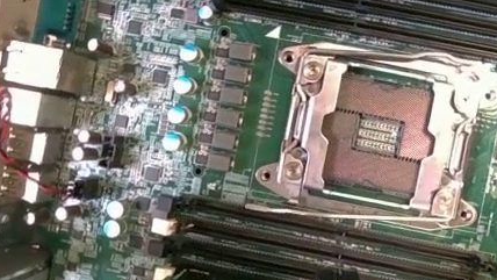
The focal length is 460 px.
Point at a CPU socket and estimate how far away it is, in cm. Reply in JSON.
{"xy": [380, 124], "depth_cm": 20.9}
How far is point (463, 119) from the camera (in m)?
0.206
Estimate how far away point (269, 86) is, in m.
0.213
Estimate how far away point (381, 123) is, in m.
0.209
